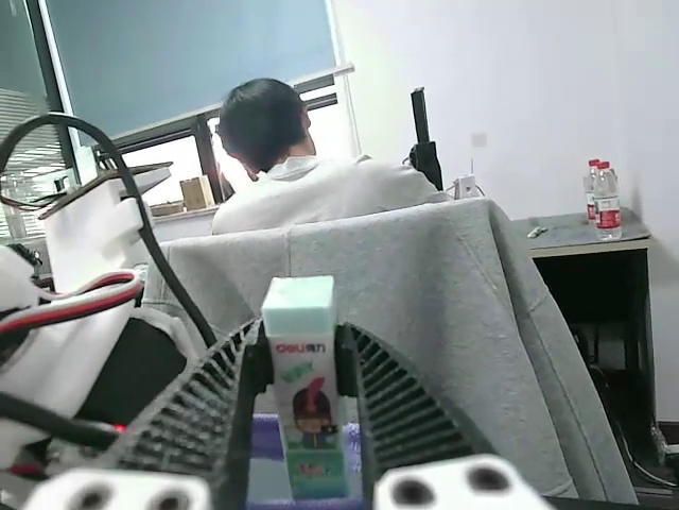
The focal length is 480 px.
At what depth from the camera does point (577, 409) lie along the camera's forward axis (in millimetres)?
553

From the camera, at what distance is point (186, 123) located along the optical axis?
8.081 ft

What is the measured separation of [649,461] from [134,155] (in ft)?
8.76

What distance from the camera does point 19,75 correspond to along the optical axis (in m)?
2.77

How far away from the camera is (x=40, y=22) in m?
2.70

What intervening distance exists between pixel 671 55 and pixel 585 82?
27.5 cm

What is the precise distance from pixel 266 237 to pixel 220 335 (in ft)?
0.49

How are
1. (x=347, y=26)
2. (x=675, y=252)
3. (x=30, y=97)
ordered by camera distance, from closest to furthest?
(x=675, y=252) → (x=347, y=26) → (x=30, y=97)

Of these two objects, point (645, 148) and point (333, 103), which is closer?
point (645, 148)

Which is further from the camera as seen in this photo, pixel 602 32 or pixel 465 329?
pixel 602 32

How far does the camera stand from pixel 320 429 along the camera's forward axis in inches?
5.58

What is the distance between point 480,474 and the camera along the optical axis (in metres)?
0.08

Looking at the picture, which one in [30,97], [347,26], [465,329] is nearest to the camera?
[465,329]

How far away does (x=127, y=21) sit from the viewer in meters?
2.46

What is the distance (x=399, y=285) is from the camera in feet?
1.83

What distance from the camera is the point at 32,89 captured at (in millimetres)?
2763

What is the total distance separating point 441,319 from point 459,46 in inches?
59.51

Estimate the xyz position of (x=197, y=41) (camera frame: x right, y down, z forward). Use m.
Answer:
(-0.654, -0.999, 2.329)

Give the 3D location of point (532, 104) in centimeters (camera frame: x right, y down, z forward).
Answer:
(69.4, -50.5, 168.9)

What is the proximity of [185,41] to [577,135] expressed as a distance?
1823 millimetres

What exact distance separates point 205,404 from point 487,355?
0.50 m

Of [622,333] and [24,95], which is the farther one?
[24,95]

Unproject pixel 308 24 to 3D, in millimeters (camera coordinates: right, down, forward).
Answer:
(-109, -970, 2089)
